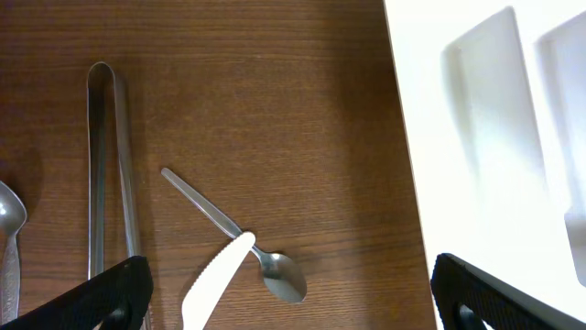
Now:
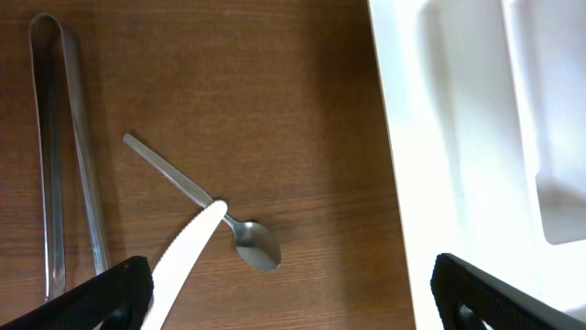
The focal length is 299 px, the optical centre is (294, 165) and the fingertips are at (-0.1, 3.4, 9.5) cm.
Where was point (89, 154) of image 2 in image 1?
[131, 186]
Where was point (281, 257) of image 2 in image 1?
[307, 288]
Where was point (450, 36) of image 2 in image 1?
[472, 75]
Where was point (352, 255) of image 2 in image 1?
[376, 289]
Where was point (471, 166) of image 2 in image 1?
[495, 199]
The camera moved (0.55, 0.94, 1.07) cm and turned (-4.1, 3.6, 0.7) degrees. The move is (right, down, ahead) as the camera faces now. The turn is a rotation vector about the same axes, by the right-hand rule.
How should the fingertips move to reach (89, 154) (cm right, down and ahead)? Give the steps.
Same point in image 1: (131, 186)
Lens distortion: small
Corrected for the turn = (131, 186) rotated by (4.1, -3.6, -0.7) degrees = (106, 167)
Parallax in x = 106 - 89 = 17 px
Pixels from centre = 106 - 294 = -188 px
Depth = (focal length * move right - pixels from centre * move ahead) / parallax = (299 * 0.55 - (-188) * 1.07) / 17 = (164.45 - (-201.16)) / 17 = 365.61 / 17 = 21.5 cm
Right of the camera ≈ -14.9 cm
Down from the camera ≈ -0.8 cm
Offset = (right, down, depth) - fingertips = (-14.9, -0.8, 21.5) - (-0.1, 3.4, 9.5) = (-14.8, -4.2, 12.0) cm
Between the fingers? no
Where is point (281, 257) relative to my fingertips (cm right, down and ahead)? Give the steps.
Same point in image 1: (307, 288)
Lens distortion: small
Corrected for the turn = (307, 288) rotated by (4.1, -3.6, -0.7) degrees = (289, 264)
Parallax in x = 289 - 281 = 8 px, too small to triangulate
Depth ≈ 21.2 cm
Right of the camera = (x - centre x) * depth / focal length = (281 - 294) * 21.2 / 299 = -0.9 cm
Down from the camera = (y - centre y) * depth / focal length = (257 - 165) * 21.2 / 299 = 6.5 cm
Offset = (right, down, depth) - fingertips = (-0.9, 6.5, 21.2) - (-0.1, 3.4, 9.5) = (-0.8, 3.1, 11.7) cm
Between the fingers? no
